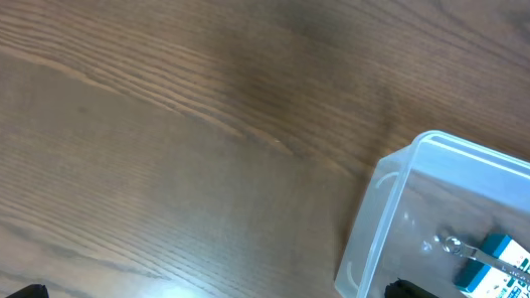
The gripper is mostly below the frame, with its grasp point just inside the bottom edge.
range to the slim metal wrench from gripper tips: 38.2cm
